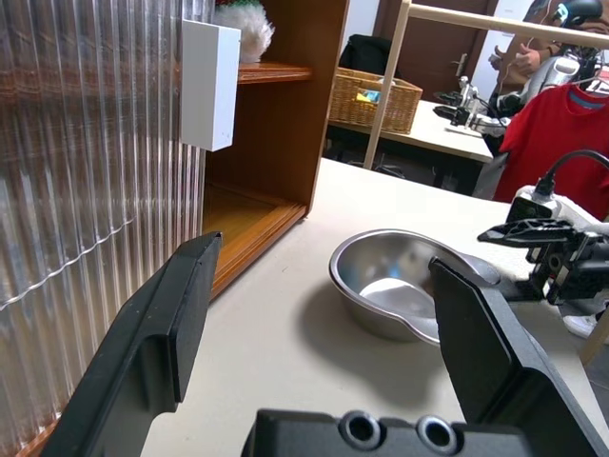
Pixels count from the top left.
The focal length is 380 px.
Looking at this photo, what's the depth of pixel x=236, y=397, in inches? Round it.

about 9 in

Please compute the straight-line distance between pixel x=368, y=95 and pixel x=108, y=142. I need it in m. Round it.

about 0.94 m

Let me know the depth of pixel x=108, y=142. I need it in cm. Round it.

about 15 cm

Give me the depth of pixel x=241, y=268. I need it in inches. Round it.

about 13 in

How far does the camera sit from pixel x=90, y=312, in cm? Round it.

about 17 cm

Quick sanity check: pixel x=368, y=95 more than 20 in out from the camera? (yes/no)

yes

